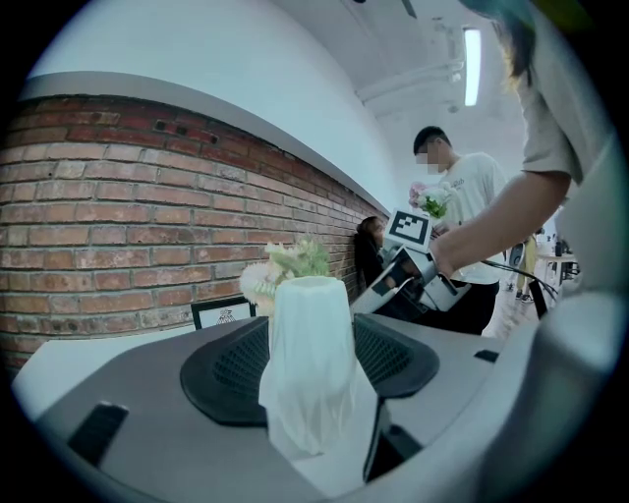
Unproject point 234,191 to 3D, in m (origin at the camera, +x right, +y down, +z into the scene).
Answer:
(-0.282, -0.206, 0.473)

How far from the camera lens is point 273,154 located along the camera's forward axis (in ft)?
1.95

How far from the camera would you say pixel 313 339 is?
0.08 metres

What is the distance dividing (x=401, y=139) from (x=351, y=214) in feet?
8.95

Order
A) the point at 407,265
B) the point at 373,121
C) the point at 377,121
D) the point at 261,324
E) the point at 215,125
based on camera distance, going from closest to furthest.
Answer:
the point at 261,324
the point at 407,265
the point at 215,125
the point at 373,121
the point at 377,121

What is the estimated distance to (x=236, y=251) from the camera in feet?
1.59

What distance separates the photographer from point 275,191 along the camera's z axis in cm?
61.3

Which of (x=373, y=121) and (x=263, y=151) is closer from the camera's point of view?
(x=263, y=151)

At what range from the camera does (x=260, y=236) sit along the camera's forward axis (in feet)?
1.84

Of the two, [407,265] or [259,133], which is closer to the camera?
[407,265]

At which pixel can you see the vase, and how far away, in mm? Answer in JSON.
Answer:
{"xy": [312, 363], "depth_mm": 77}

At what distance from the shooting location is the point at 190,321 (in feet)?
1.15

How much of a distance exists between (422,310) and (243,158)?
0.69 m

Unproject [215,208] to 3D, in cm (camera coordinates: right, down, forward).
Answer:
(-32.0, -13.1, 42.6)

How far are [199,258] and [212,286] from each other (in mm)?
98

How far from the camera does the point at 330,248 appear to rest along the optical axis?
3.059 ft

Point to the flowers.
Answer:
(285,265)

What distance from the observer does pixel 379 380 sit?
61 millimetres

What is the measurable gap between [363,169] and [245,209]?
998 mm
